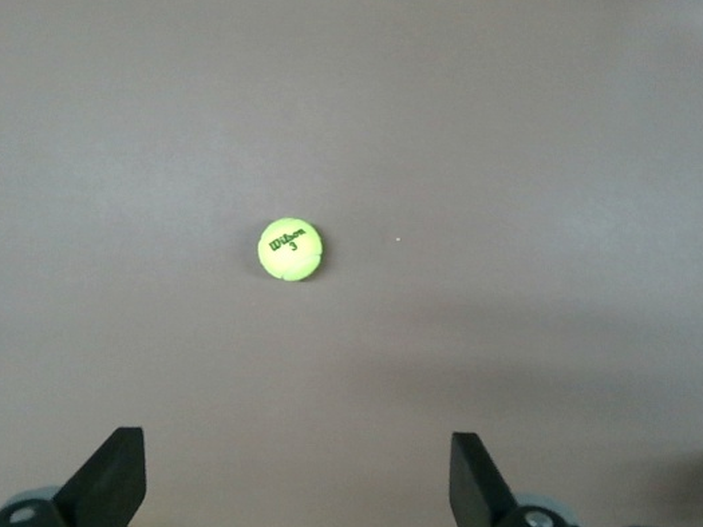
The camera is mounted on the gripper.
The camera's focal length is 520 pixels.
How long would a straight line from the point at (309,314) to the point at (133,175) be in cm? Round it.
26
the camera and the point at (336,245) more than 120 cm apart? True or false?
false
Give me the direct distance from the point at (518,313) to the point at (336,245). In cm, please. Round it.
23
What depth does the camera see the point at (309,314) at in cm? Round it.
60
How far into the scene is the point at (422,351), counting from the camera in cm? Round it.
61
How far from the camera would you say the point at (518,313) is in cm? Round it.
61
Please report the distance between the lens and the point at (532,375). In cm, please. Round it.
61
Give me the range from the camera to the point at (133,175). In cm, please. Round it.
59
